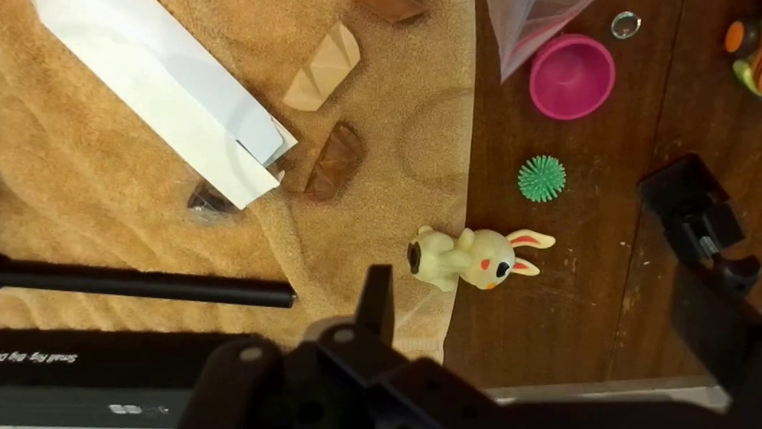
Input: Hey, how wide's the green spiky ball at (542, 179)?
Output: The green spiky ball at (542, 179) is approximately 0.040 m in width.
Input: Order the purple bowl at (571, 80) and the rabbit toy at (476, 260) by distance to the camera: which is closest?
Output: Between the purple bowl at (571, 80) and the rabbit toy at (476, 260), the one closer to the camera is the purple bowl.
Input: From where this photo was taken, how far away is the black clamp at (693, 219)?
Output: The z-distance from the camera to the black clamp at (693, 219) is 0.404 m.
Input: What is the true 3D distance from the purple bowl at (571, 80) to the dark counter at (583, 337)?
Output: The distance of the purple bowl at (571, 80) from the dark counter at (583, 337) is about 0.327 m.
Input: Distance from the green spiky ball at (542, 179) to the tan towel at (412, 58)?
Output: From the tan towel at (412, 58) to the green spiky ball at (542, 179) it is 0.141 m.
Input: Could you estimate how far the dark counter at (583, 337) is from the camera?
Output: From the lens, the dark counter at (583, 337) is about 0.601 m away.
